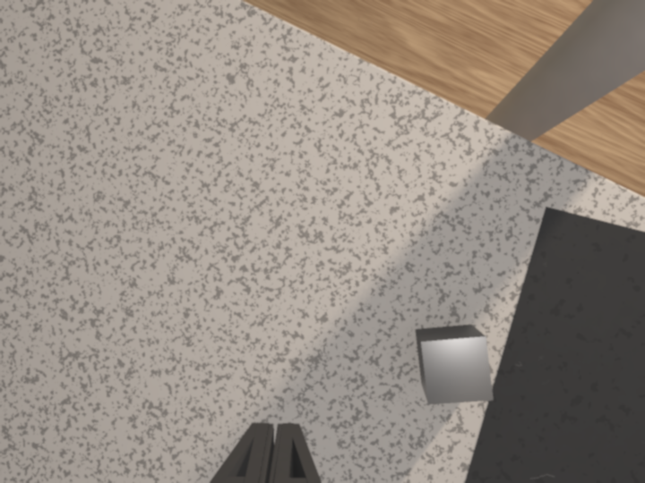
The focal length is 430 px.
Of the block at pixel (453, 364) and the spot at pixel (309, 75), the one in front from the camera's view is the block at pixel (453, 364).
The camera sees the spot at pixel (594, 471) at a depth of 32.4 cm.
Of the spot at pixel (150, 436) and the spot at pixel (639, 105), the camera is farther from the spot at pixel (639, 105).
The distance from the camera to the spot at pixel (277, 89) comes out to 35.2 cm.
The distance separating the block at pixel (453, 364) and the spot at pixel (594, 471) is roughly 14.7 cm.
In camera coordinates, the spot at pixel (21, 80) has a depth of 37.9 cm.
